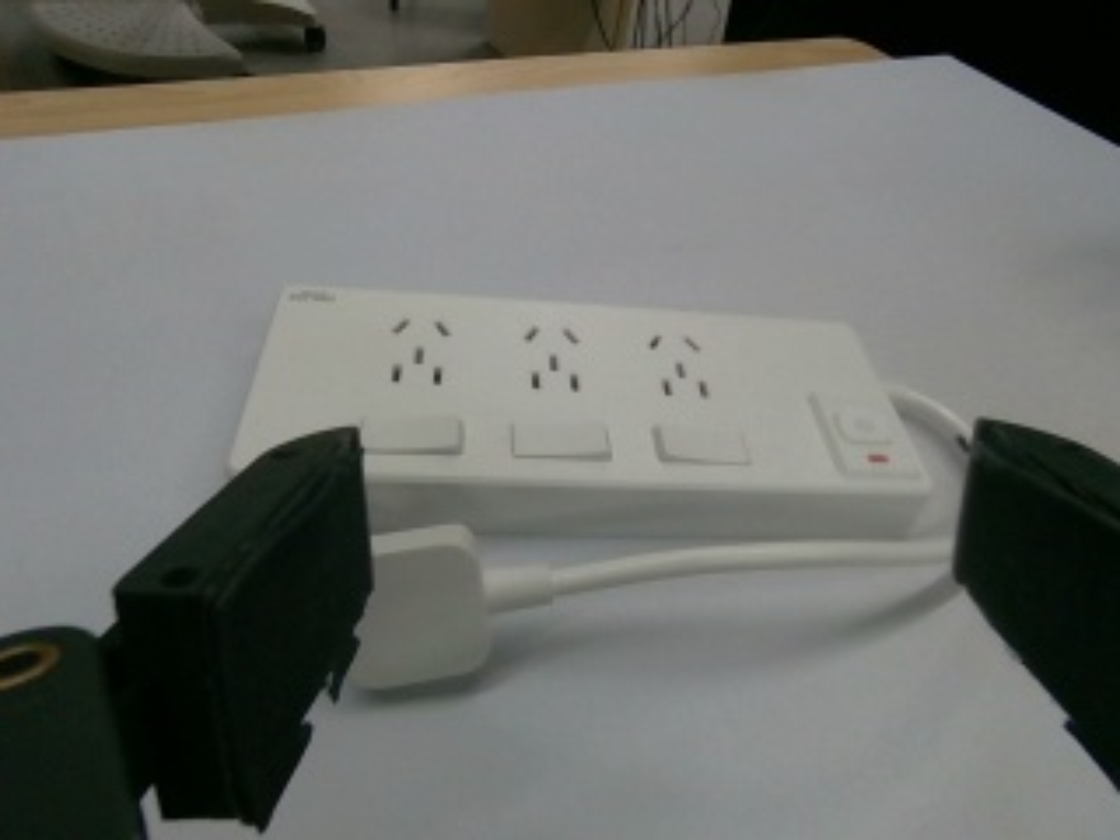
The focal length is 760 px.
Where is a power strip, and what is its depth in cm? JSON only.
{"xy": [561, 418], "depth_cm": 23.7}
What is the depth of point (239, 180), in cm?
34.7
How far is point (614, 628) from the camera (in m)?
0.216
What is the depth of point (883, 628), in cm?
22.9
